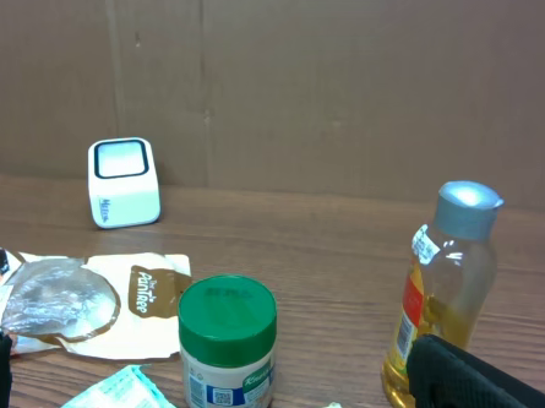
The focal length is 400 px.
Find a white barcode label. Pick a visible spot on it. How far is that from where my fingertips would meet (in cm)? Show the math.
Where the fingertips would meet: pixel (218, 353), depth ≈ 9.5 cm
White barcode label: pixel (425, 248), depth ≈ 24.4 cm
Ahead = object depth − fingertip depth = 24.4 − 9.5 = 14.9 cm
Right of the fingertips ≈ 12.8 cm
Down from the fingertips ≈ -1.0 cm
Straight-line distance = √(ahead² + right² + down²) = √(14.9² + 12.8² + (-1.0)²) = 19.7 cm
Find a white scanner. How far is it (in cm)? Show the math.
Location: (123, 177)
Edges: (88, 186), (156, 178)
Size in the image = √((156 − 88)² + (186 − 178)²) = 68 px
True size ≈ 8.8 cm
Distance from the camera = focal length × true size ÷ size in the image = 400 × 8.8 ÷ 68 = 51.8 cm
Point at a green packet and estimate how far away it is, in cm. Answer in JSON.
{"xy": [123, 403], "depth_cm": 26.2}
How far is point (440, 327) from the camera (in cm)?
24.6
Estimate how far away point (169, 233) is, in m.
0.524
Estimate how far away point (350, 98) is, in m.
0.549
